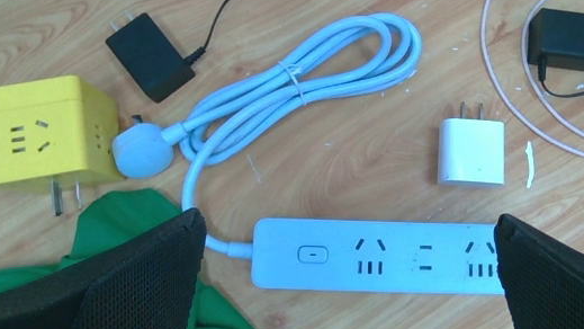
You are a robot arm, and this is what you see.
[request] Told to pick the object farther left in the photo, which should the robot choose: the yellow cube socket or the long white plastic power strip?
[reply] The yellow cube socket.
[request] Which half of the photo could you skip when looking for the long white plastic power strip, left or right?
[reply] Left.
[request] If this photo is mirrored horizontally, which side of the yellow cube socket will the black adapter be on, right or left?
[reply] Left.
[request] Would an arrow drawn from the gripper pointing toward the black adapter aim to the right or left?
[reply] Left.
